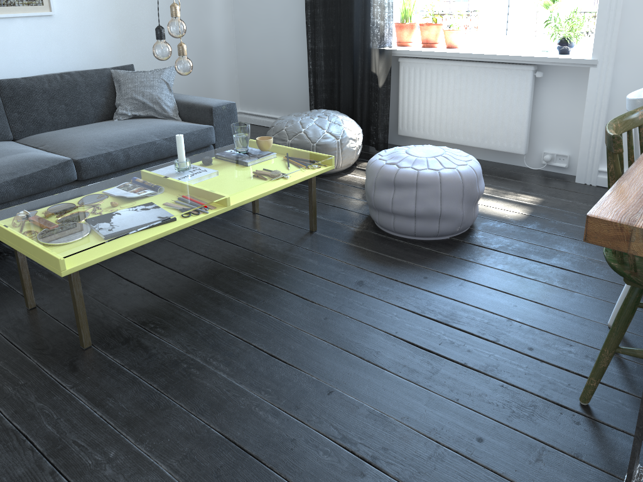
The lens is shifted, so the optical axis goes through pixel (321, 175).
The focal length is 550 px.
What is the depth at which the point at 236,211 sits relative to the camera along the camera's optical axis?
3.15 metres

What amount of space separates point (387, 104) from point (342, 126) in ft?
1.87

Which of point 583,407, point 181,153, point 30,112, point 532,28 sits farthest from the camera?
point 532,28

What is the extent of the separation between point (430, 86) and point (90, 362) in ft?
9.71

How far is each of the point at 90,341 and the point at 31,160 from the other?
1320 millimetres

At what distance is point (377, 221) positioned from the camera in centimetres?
284

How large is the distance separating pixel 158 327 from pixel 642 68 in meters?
2.90

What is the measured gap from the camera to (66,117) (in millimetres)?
3594

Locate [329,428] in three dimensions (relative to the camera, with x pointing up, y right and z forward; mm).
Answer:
(-716, 24, 1559)

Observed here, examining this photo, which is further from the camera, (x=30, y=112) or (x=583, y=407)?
(x=30, y=112)

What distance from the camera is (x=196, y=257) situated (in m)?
2.61

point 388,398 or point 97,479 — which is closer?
point 97,479

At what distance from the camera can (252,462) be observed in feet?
4.76

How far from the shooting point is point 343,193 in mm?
3395

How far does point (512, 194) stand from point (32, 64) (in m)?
3.29

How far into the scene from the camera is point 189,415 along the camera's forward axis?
63.8 inches

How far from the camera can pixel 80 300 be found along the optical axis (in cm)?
189

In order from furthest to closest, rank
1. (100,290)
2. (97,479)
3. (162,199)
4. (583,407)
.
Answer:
1. (162,199)
2. (100,290)
3. (583,407)
4. (97,479)

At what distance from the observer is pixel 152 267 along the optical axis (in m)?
2.53

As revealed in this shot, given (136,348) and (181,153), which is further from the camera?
(181,153)

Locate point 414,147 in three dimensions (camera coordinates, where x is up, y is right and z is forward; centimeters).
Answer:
(14, 49, 291)

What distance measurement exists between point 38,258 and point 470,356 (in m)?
1.47

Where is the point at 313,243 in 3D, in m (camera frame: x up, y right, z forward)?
(-0.34, -0.04, 2.73)
